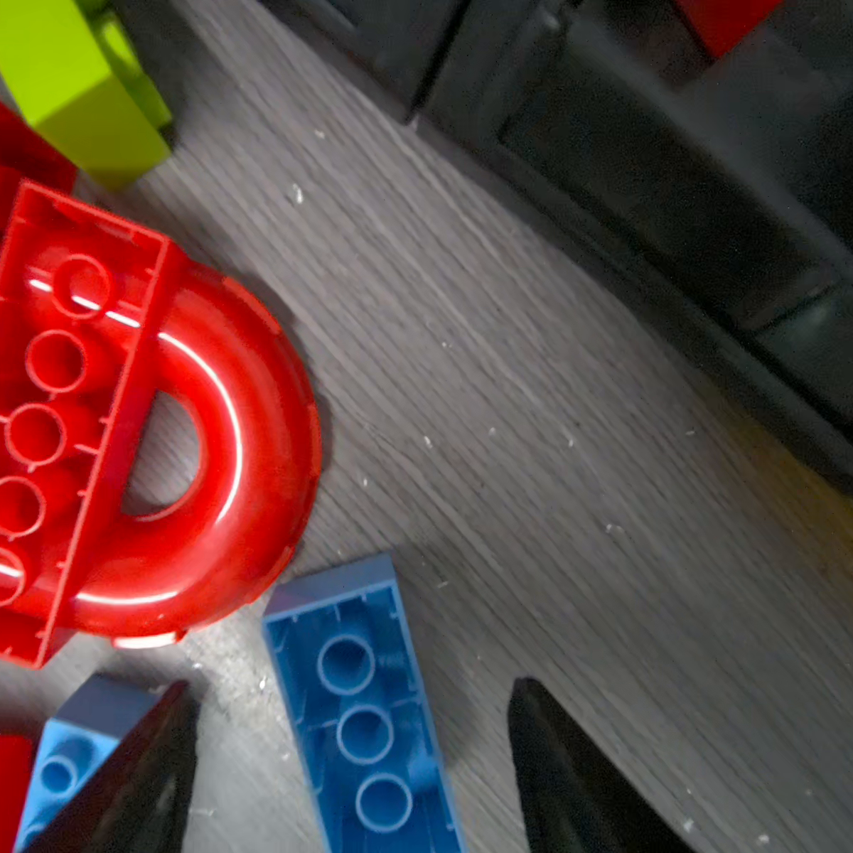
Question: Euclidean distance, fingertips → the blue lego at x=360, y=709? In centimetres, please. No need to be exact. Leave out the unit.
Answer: 2

